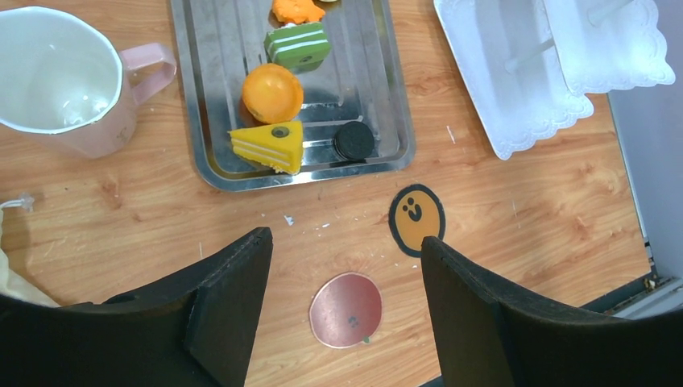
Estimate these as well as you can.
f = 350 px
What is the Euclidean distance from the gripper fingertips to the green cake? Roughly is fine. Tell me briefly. Straight-line range from the fingertips to the green cake: 292mm.
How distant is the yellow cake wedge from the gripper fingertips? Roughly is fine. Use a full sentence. Right now, the yellow cake wedge is 211mm from the gripper tips.
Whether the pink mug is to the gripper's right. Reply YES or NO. NO.
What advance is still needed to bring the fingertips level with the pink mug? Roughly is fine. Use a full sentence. Depth-wise, along the approach, the pink mug lies in front of the fingers by 171mm.
